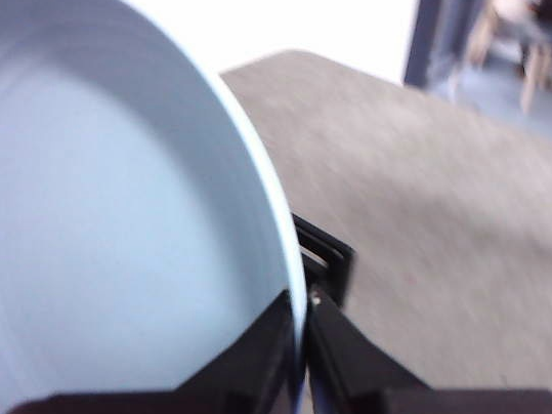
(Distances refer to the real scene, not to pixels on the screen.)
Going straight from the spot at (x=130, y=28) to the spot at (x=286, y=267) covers 9.0 centimetres.
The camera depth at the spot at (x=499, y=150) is 74.8 centimetres.
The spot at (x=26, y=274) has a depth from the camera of 19.0 centimetres.
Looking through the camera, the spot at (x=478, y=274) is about 52.1 centimetres away.
